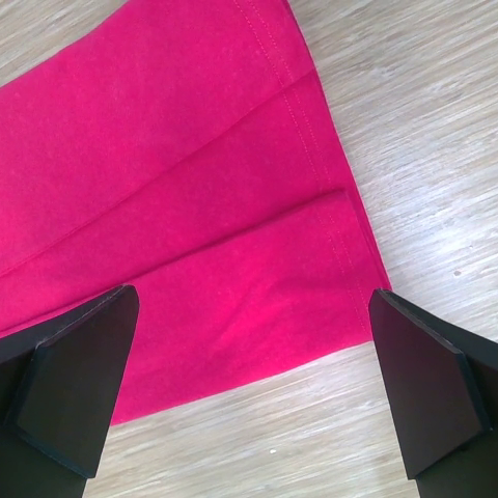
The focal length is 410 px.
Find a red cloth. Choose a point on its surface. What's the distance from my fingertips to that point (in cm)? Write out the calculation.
Where the fingertips would meet: pixel (250, 297), depth ≈ 14.9 cm
Red cloth: pixel (165, 160), depth ≈ 26.6 cm
Ahead = object depth - fingertip depth = 26.6 - 14.9 = 11.7 cm
Right of the fingertips ≈ -5.8 cm
Down from the fingertips ≈ -7.6 cm
Straight-line distance = √(ahead² + right² + down²) = √(11.7² + (-5.8)² + (-7.6)²) = 15.1 cm
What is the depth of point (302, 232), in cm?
26.6
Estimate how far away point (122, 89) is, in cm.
26.1
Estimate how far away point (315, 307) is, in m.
0.270
